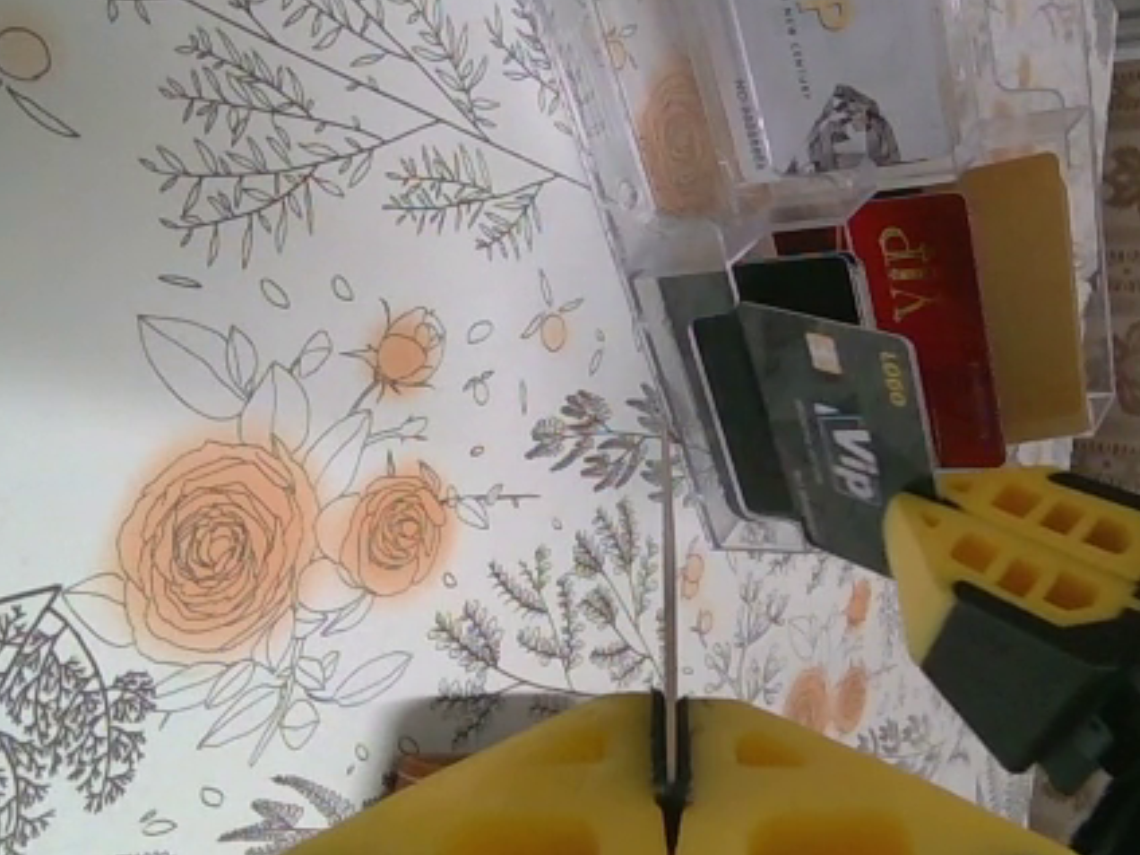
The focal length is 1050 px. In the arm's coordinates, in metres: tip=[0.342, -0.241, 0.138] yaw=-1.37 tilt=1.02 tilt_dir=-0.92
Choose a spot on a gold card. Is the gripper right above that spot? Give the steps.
Gold card: pixel (1031, 297)
Going straight down, the gripper lands at: (22, 564)
Offset right in the image ≈ 0.220 m
Offset up in the image ≈ 0.038 m
Image right, in the arm's axes = (cos(yaw), sin(yaw)) = (cos(-1.37), sin(-1.37)) = (0.199, -0.980)
Image up, in the arm's axes = (-sin(yaw), cos(yaw)) = (0.980, 0.199)
Move = offset right · image right + offset up · image up = 0.220 · (0.199, -0.980) + 0.038 · (0.980, 0.199) = (0.081, -0.208) m
Goal = tip + move = (0.342, -0.241) + (0.081, -0.208) = (0.423, -0.449) m
Length of the move = √(0.081² + (-0.208)²) = 0.223 m
Lined up (within 0.02 m)? 0.223 ≥ 0.02, so no
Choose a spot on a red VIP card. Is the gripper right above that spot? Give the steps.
Red VIP card: pixel (923, 315)
Going straight down, the gripper lands at: (22, 564)
Offset right in the image ≈ 0.203 m
Offset up in the image ≈ 0.033 m
Image right, in the arm's axes = (cos(yaw), sin(yaw)) = (cos(-1.37), sin(-1.37)) = (0.199, -0.980)
Image up, in the arm's axes = (-sin(yaw), cos(yaw)) = (0.980, 0.199)
Move = offset right · image right + offset up · image up = 0.203 · (0.199, -0.980) + 0.033 · (0.980, 0.199) = (0.073, -0.192) m
Goal = tip + move = (0.342, -0.241) + (0.073, -0.192) = (0.415, -0.433) m
Length of the move = √(0.073² + (-0.192)²) = 0.205 m
Lined up (within 0.02 m)? 0.205 ≥ 0.02, so no
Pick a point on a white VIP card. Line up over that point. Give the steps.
White VIP card: pixel (816, 20)
Going straight down, the gripper lands at: (22, 564)
Offset right in the image ≈ 0.158 m
Offset up in the image ≈ 0.105 m
Image right, in the arm's axes = (cos(yaw), sin(yaw)) = (cos(-1.37), sin(-1.37)) = (0.199, -0.980)
Image up, in the arm's axes = (-sin(yaw), cos(yaw)) = (0.980, 0.199)
Move = offset right · image right + offset up · image up = 0.158 · (0.199, -0.980) + 0.105 · (0.980, 0.199) = (0.134, -0.134) m
Goal = tip + move = (0.342, -0.241) + (0.134, -0.134) = (0.476, -0.375) m
Length of the move = √(0.134² + (-0.134)²) = 0.190 m
Already lined up (within 0.02 m)? 0.190 ≥ 0.02, so no
